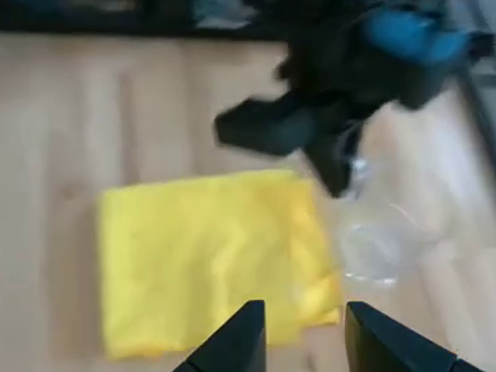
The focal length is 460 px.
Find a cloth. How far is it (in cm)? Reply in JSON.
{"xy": [214, 242], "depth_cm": 42.1}
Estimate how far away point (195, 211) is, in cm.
42.6
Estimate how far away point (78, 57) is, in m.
0.473
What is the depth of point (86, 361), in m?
0.371
